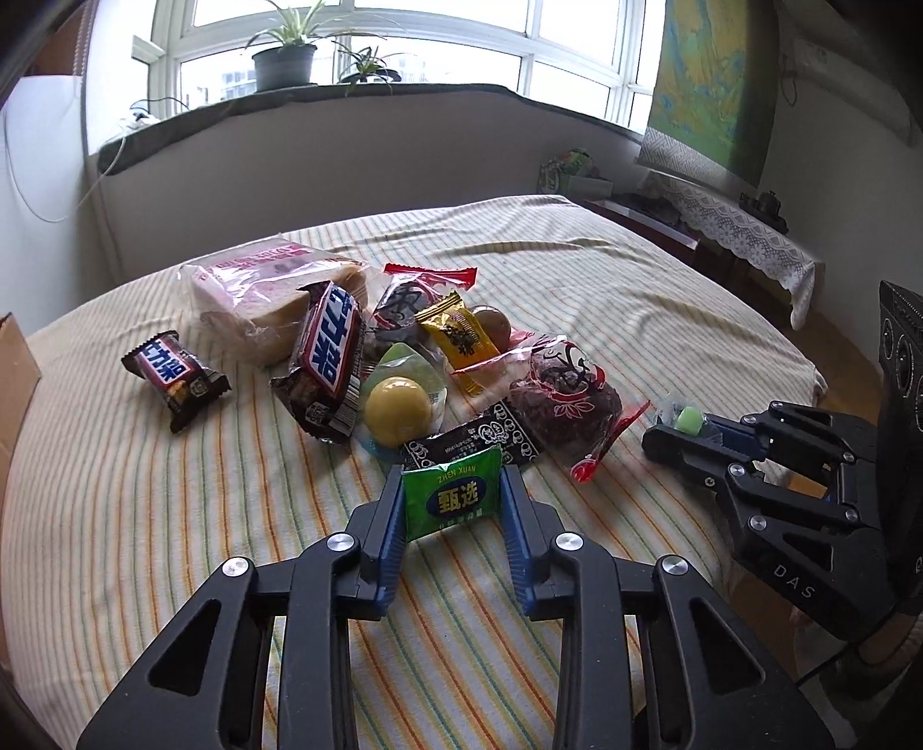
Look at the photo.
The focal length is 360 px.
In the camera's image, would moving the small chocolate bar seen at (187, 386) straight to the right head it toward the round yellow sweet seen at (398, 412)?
Yes.

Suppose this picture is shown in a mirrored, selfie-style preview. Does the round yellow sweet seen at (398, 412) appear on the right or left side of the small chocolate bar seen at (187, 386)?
Left.

